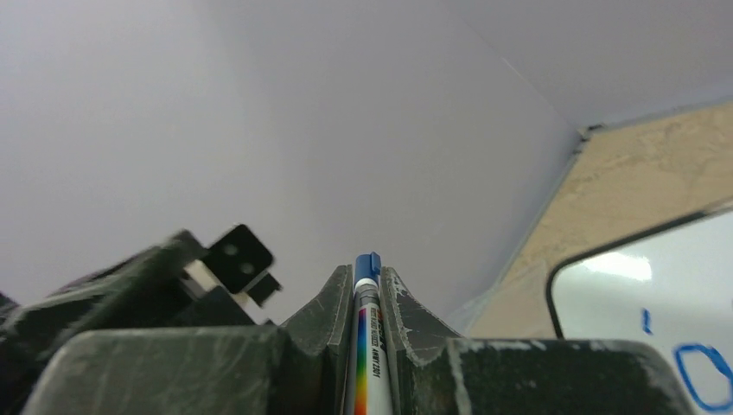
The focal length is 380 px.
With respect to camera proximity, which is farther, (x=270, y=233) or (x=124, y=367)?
(x=270, y=233)

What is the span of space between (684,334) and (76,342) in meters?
0.26

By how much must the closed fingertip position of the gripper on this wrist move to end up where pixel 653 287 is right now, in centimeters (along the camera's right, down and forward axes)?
(16.5, 1.8, 6.9)

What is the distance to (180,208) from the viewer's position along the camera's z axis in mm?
562

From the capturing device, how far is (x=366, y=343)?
0.304 ft

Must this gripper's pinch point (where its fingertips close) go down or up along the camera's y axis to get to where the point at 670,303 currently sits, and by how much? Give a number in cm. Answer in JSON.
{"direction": "down", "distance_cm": 2.5}

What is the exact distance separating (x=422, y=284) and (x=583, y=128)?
17.27 inches

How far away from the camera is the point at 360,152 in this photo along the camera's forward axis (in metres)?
0.63

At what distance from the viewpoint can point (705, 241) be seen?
0.20m

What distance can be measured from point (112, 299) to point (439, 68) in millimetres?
642

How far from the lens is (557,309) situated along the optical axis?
0.870ft

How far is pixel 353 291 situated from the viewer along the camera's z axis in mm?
122

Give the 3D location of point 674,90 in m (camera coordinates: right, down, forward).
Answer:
(0.437, -0.178, 0.538)

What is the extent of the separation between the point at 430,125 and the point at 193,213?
41.6 cm

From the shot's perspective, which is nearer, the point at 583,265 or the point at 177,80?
the point at 583,265

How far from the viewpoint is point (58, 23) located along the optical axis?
523mm

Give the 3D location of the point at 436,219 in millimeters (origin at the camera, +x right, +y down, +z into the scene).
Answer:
(112, 11, 667)

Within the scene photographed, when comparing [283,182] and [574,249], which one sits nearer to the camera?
[574,249]

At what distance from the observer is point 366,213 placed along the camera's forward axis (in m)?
0.64

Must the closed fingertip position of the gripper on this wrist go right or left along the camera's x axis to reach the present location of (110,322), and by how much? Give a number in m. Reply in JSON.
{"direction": "left", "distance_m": 0.097}

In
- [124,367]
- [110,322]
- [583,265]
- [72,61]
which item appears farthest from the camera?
[72,61]

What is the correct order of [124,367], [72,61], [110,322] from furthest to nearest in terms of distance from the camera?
[72,61]
[110,322]
[124,367]

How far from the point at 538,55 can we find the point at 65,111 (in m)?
0.74

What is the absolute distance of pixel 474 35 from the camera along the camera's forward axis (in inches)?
26.86

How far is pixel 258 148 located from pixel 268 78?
0.11 m

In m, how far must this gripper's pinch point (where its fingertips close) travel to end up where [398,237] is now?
0.50

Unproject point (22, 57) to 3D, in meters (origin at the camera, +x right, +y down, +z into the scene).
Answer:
(-0.484, -0.214, 0.513)
